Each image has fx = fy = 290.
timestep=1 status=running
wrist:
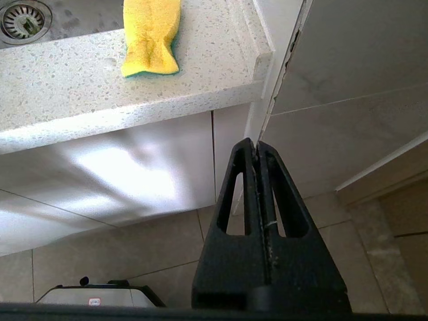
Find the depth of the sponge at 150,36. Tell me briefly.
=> Somewhere near 30.4 cm.
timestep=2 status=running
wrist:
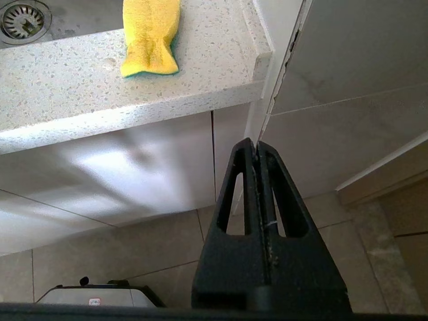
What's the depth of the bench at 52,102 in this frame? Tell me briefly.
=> I'd estimate 30.6 cm.
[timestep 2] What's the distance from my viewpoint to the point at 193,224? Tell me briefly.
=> About 117.1 cm from the camera.
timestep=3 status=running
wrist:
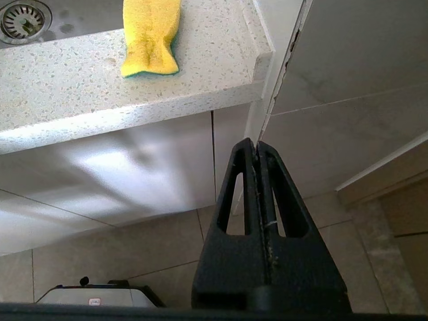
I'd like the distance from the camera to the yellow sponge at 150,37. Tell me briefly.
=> Around 30.3 cm.
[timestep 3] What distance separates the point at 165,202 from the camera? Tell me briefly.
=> The camera is 91.3 cm from the point at 165,202.
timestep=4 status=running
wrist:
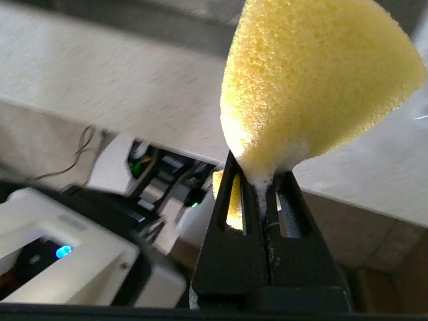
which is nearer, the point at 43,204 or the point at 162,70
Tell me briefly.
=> Closer: the point at 162,70
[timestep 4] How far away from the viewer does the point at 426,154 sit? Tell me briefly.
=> The depth is 24.9 cm.
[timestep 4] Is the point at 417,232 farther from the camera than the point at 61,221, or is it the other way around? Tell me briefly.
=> The point at 417,232 is further away.
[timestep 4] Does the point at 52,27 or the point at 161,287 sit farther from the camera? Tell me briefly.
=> The point at 161,287 is further.
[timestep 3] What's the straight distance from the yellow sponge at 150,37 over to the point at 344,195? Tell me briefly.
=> About 113.6 cm, straight-line.
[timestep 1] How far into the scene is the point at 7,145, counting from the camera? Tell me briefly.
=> The depth is 32.1 cm.
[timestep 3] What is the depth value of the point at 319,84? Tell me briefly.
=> Somewhere near 30.8 cm.
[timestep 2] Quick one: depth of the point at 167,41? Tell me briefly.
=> Roughly 30.5 cm.
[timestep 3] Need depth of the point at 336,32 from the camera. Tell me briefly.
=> That's 23.0 cm.
